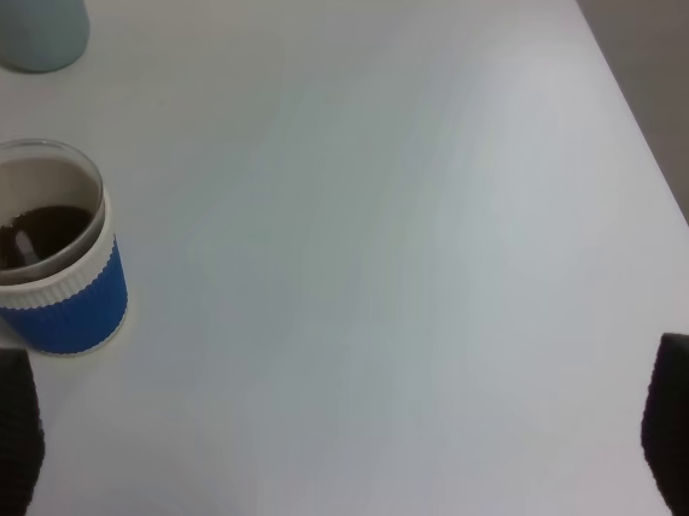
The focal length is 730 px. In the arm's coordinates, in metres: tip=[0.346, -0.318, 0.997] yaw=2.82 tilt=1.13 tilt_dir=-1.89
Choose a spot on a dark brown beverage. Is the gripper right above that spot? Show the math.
Dark brown beverage: at (40, 233)
Spot straight below the gripper: below the picture
Gap right in the picture ~ -0.125 m
Gap up in the picture ~ 0.167 m
Picture right, in the arm's axes = (cos(yaw), sin(yaw)) = (cos(2.82), sin(2.82)) = (-0.949, 0.316)
Picture up, in the arm's axes = (-sin(yaw), cos(yaw)) = (-0.316, -0.949)
Move = gap right * picture right + gap up * picture up = -0.125 * (-0.949, 0.316) + 0.167 * (-0.316, -0.949) = (0.066, -0.198) m
New position = tip + move = (0.346, -0.318) + (0.066, -0.198) = (0.412, -0.516) m
Length of the move = sqrt(0.066**2 + (-0.198)**2) = 0.209 m
Lined up (within 0.02 m)? 0.209 >= 0.02, so no
